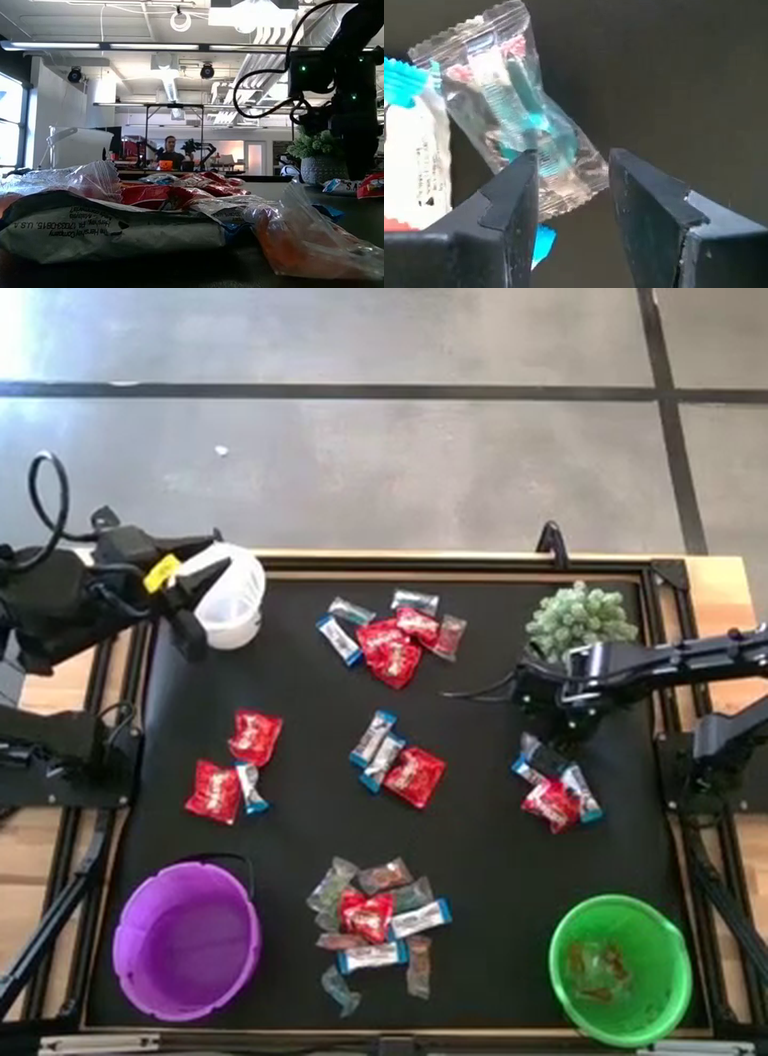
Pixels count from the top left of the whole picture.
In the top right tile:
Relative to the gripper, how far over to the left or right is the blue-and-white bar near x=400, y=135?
Left: 57 millimeters
